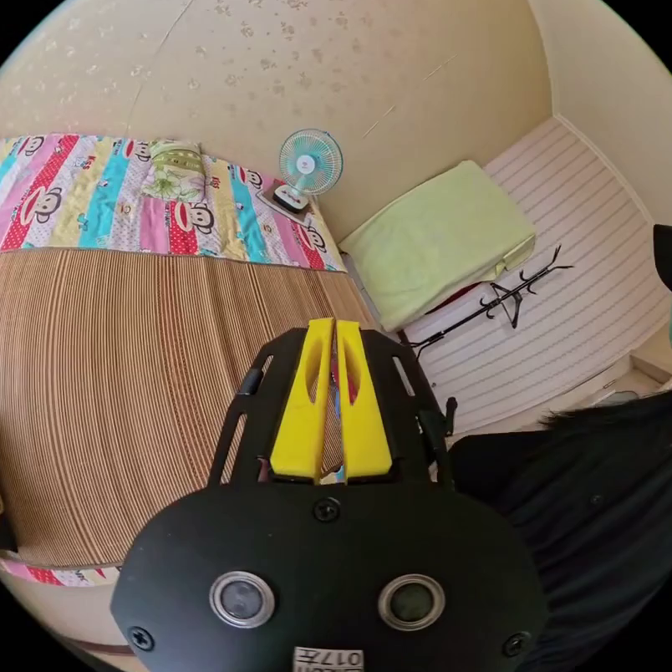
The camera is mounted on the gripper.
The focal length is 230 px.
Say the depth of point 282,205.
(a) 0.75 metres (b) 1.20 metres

(b) 1.20 metres

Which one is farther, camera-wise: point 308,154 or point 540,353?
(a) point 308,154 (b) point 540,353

(b) point 540,353

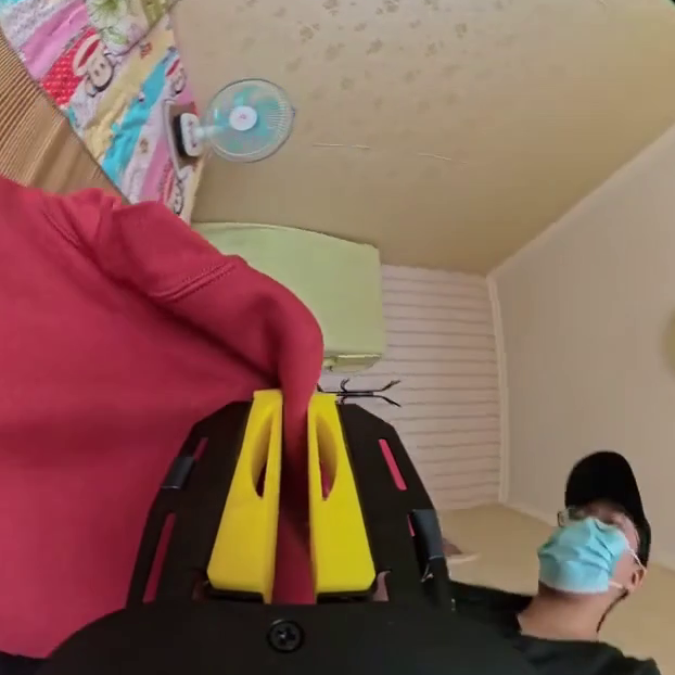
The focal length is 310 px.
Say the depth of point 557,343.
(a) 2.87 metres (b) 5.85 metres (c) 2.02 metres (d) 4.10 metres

(c) 2.02 metres

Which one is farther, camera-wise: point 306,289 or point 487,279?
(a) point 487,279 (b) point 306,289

(a) point 487,279

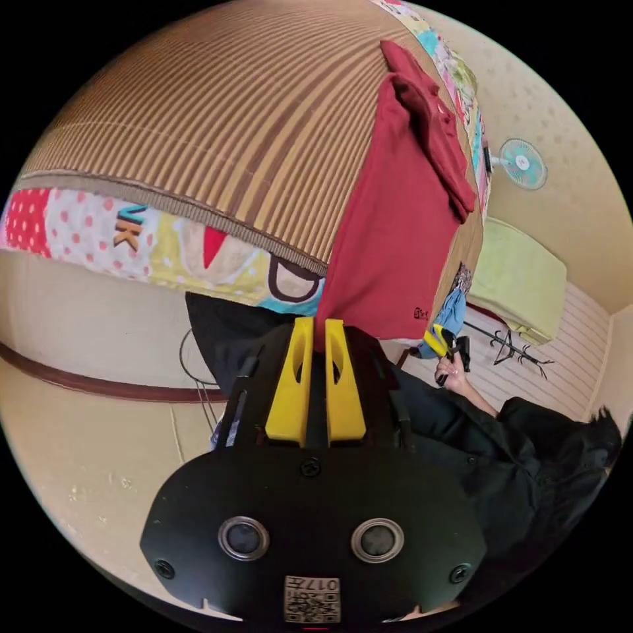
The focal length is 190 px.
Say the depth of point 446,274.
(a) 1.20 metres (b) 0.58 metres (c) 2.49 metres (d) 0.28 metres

(b) 0.58 metres

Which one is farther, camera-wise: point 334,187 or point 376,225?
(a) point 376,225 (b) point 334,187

(a) point 376,225

